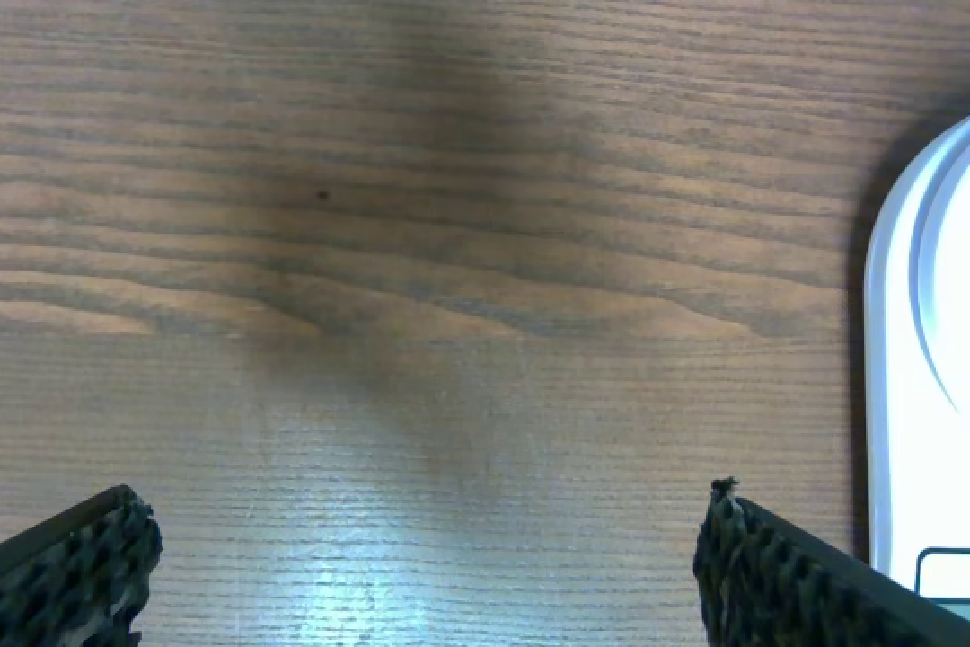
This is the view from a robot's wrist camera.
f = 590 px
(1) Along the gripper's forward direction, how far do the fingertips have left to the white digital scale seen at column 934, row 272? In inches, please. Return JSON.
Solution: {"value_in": 4.3}
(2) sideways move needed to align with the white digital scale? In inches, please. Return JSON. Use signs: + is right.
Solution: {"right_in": 6.6}
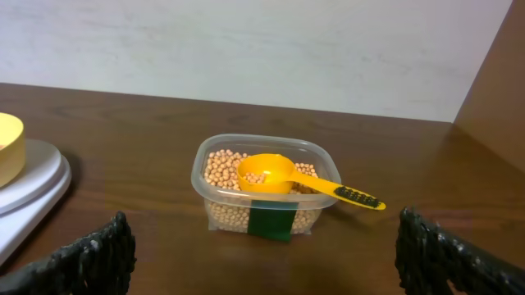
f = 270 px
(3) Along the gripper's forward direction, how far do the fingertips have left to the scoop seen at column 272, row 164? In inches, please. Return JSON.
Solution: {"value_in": 8.5}
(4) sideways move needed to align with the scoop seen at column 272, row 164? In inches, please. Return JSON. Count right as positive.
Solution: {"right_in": 0.6}
